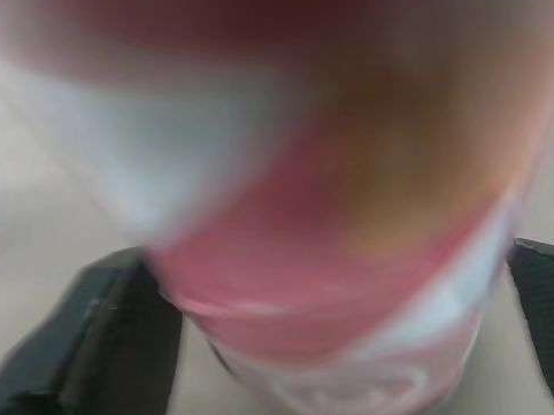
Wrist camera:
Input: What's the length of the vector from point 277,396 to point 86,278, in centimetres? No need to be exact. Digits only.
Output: 4
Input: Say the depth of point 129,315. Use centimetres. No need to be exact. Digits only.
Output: 7
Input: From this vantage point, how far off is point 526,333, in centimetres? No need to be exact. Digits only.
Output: 8
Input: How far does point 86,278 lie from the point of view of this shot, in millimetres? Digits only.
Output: 80
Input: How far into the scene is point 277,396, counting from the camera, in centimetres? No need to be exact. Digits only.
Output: 9
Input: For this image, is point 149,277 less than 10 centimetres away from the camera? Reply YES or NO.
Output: YES
